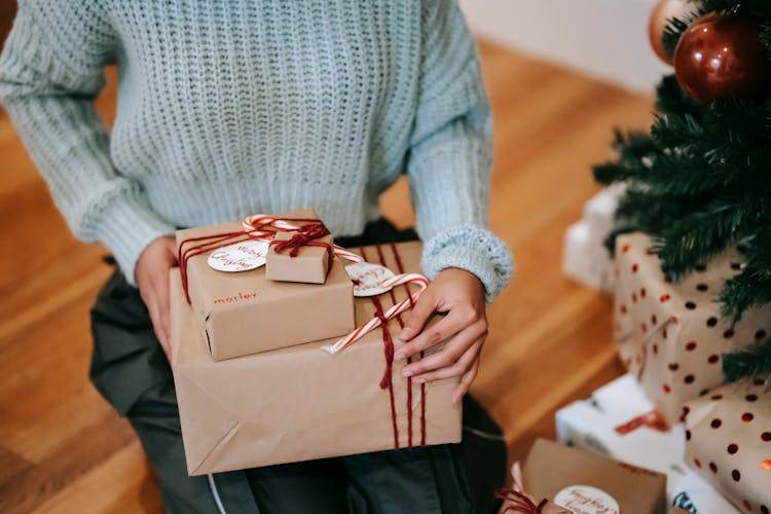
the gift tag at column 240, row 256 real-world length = 6 cm.
